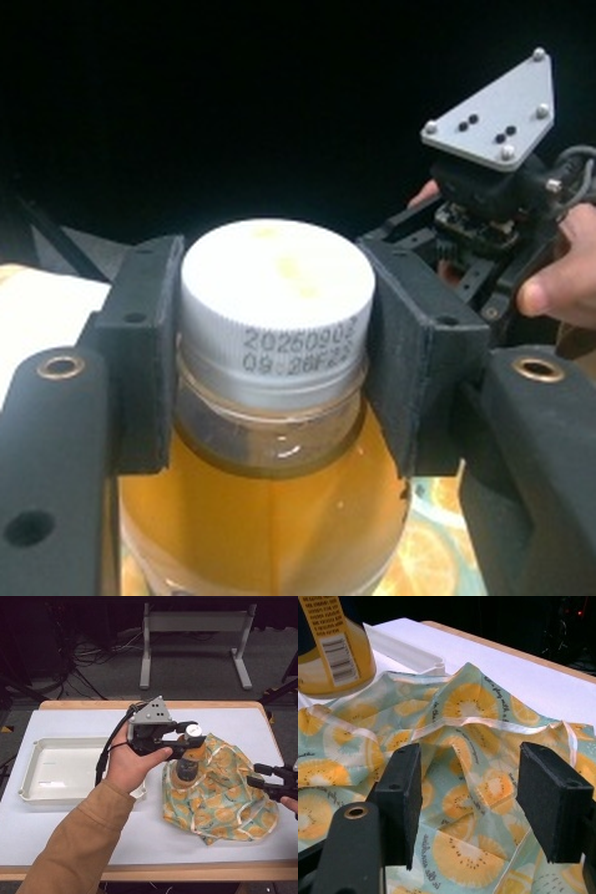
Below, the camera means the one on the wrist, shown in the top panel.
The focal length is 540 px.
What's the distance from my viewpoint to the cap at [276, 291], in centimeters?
Looks like 9.1 centimeters.
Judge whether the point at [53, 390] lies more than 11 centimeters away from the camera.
No.
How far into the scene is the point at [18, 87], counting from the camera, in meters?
Approximately 1.346 meters.
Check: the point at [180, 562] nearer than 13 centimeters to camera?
Yes.
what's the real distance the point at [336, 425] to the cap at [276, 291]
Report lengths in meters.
Roughly 0.027 meters.
